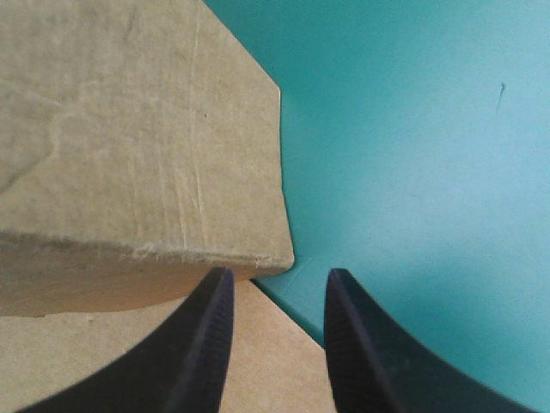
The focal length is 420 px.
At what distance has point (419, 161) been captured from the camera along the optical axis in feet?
0.687

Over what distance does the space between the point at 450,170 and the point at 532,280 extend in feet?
0.190

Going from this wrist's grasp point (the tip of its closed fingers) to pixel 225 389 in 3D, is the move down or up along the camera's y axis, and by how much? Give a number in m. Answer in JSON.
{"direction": "down", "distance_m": 0.073}

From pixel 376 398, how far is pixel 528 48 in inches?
7.65

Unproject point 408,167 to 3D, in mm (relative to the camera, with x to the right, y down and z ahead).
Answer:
(67, -9, 211)

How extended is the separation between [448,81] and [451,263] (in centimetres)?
8.9

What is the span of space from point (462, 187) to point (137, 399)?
0.179m

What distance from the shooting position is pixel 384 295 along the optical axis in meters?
0.204

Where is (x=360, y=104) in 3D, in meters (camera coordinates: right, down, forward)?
(0.046, -0.043, 0.226)

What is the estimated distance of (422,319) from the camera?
0.196m

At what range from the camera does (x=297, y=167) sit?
0.232m

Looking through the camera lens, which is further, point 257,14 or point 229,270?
point 257,14

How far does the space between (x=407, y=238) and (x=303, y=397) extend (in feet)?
0.301

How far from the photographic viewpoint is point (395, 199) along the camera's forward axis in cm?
21.0

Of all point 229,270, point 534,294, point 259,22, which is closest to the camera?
point 229,270

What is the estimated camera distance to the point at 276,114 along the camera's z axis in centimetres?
23.9

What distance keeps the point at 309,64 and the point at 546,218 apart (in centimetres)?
13.9

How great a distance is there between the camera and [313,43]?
0.242 metres

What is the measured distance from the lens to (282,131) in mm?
239

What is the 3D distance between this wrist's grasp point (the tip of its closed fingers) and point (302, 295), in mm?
100

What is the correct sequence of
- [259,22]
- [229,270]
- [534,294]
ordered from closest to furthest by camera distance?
[229,270], [534,294], [259,22]

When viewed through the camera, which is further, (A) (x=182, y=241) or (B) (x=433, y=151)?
(B) (x=433, y=151)

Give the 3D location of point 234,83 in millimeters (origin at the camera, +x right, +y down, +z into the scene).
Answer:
(-18, -46, 192)

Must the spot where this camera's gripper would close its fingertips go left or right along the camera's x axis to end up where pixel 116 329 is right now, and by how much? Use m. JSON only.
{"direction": "left", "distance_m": 0.093}

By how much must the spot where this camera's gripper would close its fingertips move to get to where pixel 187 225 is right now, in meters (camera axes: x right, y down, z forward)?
(-0.030, -0.019, 0.017)

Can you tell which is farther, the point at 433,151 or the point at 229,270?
the point at 433,151

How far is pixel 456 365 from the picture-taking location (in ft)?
0.618
